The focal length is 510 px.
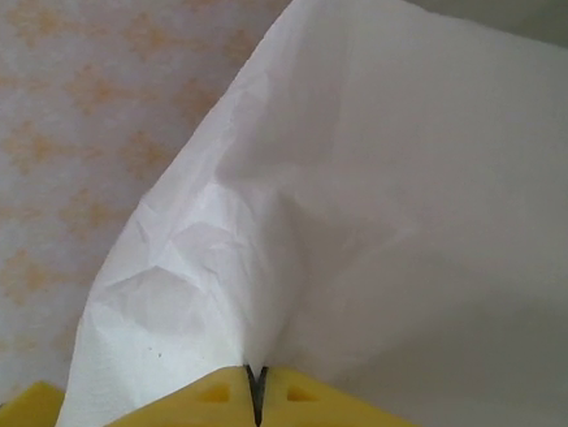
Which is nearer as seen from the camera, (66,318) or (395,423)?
(395,423)

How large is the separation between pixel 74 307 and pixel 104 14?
0.341 meters

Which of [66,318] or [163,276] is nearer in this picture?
[163,276]

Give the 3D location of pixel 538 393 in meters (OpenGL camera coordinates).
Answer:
(0.071, -0.050, -0.145)

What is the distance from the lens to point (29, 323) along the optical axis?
0.540 m

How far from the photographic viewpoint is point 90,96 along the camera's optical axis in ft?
1.881

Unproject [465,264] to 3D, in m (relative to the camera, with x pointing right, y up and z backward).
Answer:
(0.047, -0.013, -0.134)

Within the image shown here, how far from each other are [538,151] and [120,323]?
0.134 meters

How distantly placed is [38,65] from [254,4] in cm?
28.2

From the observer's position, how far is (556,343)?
0.142 metres

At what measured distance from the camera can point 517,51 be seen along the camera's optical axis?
0.558ft

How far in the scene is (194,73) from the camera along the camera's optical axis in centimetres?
62.5

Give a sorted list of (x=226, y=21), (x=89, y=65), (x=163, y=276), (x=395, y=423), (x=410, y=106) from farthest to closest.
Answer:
(x=226, y=21) > (x=89, y=65) > (x=410, y=106) > (x=163, y=276) > (x=395, y=423)

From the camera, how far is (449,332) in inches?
5.23

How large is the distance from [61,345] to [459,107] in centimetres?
52.7

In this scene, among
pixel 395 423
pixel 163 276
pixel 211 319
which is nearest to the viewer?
pixel 395 423

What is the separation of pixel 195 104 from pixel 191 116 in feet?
0.052

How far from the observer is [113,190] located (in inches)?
22.88

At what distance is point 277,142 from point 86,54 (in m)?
0.526

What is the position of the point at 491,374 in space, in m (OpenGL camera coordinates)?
(0.056, -0.043, -0.139)

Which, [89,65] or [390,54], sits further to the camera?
[89,65]

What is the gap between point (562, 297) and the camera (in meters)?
0.140

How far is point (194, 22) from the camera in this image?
627 mm
